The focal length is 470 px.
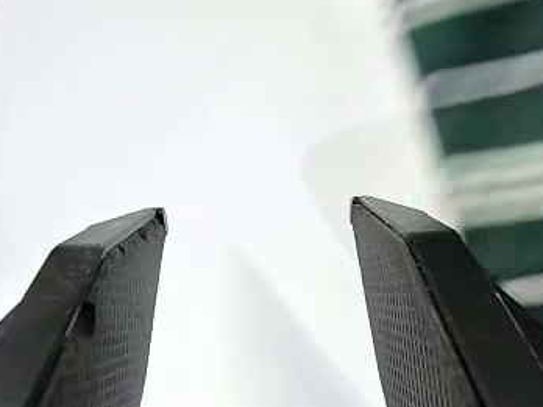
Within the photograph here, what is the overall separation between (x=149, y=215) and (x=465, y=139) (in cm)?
6.9

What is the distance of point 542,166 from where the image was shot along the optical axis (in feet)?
0.313

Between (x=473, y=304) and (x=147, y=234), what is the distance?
5.5cm

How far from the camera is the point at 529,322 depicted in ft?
0.208

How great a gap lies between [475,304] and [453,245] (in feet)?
0.037

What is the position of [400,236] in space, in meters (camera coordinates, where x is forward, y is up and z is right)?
(0.074, -0.005, 0.019)

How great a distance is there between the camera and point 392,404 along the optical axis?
0.258ft

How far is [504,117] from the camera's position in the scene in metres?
0.100

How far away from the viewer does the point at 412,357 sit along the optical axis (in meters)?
0.069

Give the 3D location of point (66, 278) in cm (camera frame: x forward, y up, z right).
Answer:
(6.4, -1.1, -2.9)

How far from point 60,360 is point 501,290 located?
57 millimetres

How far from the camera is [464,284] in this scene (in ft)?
0.218

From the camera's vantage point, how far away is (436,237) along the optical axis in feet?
0.241

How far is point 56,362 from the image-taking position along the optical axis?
0.054m

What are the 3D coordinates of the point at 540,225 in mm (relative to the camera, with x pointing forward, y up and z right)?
(95, -4, 51)

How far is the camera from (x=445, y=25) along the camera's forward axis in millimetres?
108

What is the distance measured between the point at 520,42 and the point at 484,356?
0.069m
